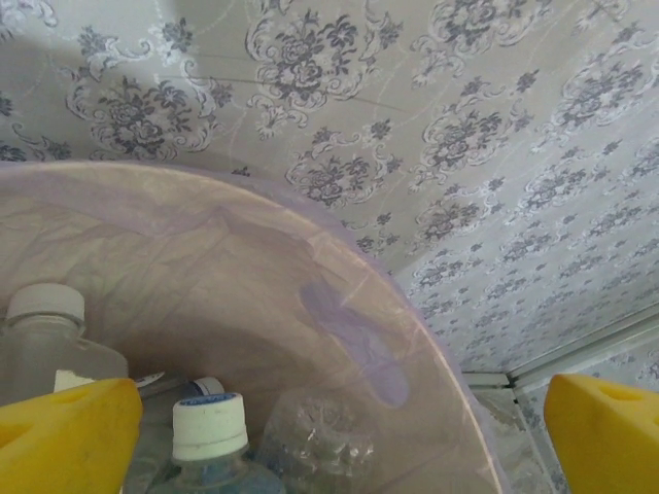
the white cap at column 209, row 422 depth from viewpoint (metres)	0.166
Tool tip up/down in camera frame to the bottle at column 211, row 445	down
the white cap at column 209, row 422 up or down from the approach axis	down
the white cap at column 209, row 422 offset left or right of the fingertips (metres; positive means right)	-0.054
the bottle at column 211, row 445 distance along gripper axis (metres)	0.043
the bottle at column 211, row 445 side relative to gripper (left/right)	left
